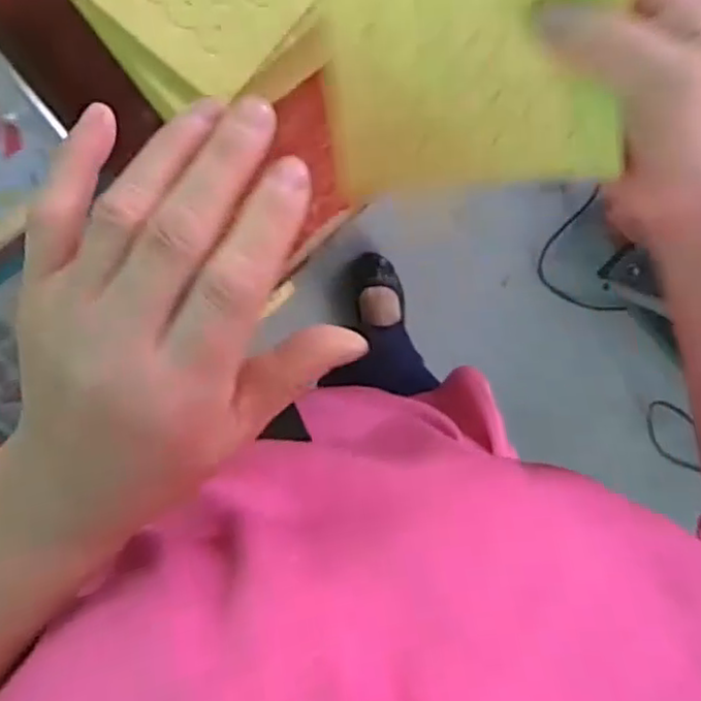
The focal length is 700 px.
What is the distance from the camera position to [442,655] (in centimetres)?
22.5

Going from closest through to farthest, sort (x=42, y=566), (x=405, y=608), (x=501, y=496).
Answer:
(x=405, y=608) < (x=42, y=566) < (x=501, y=496)

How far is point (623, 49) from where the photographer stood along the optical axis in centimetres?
24.3

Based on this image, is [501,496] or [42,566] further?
[501,496]

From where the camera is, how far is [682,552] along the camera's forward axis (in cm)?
28.5

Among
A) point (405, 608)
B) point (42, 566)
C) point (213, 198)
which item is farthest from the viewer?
point (42, 566)

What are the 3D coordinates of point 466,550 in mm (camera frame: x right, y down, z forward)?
(43, 71, 264)

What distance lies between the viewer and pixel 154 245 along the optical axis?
0.715 feet

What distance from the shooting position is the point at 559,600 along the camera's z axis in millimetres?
245

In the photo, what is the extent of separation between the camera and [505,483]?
318 millimetres

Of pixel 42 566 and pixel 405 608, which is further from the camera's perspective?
pixel 42 566

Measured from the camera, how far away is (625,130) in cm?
26.2

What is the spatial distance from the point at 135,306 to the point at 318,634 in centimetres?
11.8

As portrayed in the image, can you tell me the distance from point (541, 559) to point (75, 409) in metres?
0.171

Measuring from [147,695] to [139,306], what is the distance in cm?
12.0

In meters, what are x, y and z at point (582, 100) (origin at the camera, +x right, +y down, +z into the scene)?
(0.093, -0.100, 0.262)

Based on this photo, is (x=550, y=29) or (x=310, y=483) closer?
(x=550, y=29)

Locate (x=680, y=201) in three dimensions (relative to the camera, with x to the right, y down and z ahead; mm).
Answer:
(136, -61, 271)

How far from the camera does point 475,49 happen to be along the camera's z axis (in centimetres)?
25.9

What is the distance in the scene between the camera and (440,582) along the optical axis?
0.250 meters

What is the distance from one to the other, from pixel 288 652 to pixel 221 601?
3.7 cm

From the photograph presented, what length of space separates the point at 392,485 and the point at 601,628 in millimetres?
100

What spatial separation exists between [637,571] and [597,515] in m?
0.044
